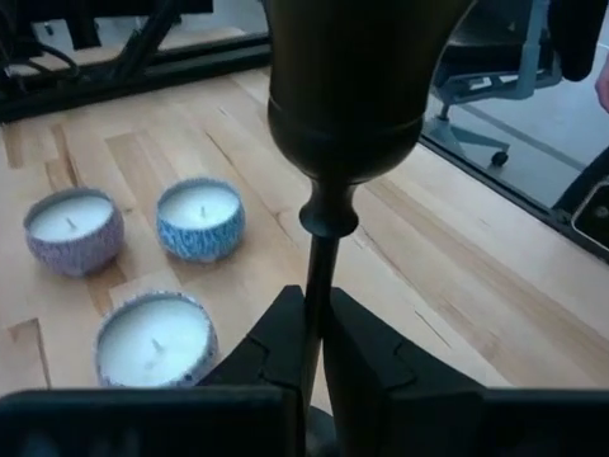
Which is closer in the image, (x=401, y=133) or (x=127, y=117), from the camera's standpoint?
(x=401, y=133)

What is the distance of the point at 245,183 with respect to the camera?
360mm

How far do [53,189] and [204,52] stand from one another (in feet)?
0.963

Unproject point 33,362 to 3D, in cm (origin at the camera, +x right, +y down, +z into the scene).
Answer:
(-15.6, 7.7, 22.4)

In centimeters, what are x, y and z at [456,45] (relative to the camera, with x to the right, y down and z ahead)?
(48.6, -59.2, 135.9)

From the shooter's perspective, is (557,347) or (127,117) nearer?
(557,347)

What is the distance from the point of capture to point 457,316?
27.0 centimetres

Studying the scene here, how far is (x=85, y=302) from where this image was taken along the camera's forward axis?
256mm

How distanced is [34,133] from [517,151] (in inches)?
79.19

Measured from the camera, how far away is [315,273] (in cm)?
9.3

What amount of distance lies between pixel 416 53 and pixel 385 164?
0.019 m

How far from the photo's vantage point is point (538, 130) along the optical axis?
6.935ft

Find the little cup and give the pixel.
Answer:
[360, 76]

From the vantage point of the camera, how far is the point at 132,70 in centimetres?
45.9

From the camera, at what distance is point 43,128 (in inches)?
16.10

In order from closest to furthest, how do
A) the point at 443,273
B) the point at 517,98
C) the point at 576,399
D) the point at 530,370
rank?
the point at 576,399, the point at 530,370, the point at 443,273, the point at 517,98

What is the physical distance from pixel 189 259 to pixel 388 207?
16.8cm

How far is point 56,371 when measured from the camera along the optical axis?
8.70 inches
